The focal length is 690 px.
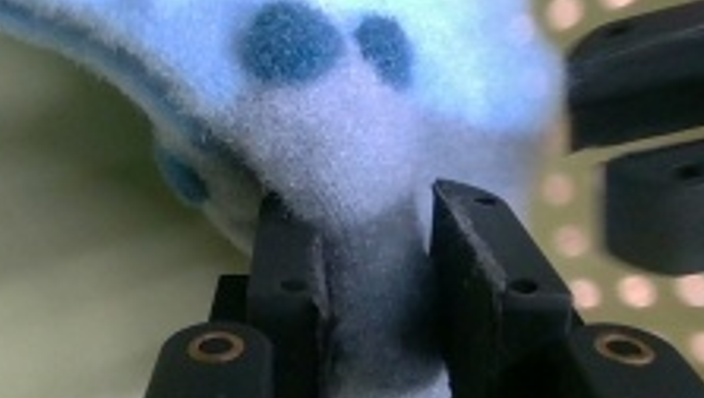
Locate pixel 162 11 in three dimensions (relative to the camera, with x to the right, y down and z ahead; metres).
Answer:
(-0.022, -0.022, 0.078)

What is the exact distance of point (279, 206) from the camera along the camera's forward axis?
0.085 meters

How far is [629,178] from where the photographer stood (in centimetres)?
10.3

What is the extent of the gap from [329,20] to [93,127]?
80mm

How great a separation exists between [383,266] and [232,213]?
23 millimetres

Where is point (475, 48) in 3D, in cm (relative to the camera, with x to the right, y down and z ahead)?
(1.8, -2.2, 10.4)

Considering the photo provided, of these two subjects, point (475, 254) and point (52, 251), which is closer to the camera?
point (475, 254)

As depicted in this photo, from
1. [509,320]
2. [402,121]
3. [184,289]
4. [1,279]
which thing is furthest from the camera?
[184,289]

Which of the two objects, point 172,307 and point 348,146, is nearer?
point 348,146

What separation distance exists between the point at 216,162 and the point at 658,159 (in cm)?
6.4

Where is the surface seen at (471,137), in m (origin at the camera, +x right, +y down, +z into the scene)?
(0.017, -0.009, 0.101)

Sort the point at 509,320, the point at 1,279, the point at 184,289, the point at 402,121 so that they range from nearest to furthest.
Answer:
1. the point at 509,320
2. the point at 402,121
3. the point at 1,279
4. the point at 184,289

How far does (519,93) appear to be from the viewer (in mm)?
107

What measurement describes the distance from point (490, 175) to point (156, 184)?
0.269ft

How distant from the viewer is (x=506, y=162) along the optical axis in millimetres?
104

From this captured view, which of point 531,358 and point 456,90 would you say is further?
point 456,90

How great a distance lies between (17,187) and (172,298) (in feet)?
0.132

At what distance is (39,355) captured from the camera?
135 millimetres

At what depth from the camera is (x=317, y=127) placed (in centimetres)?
8.1

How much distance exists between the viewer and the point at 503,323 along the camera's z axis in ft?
0.224

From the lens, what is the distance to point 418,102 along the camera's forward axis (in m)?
0.095

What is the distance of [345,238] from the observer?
0.083 metres

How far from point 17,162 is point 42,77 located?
1.9 cm
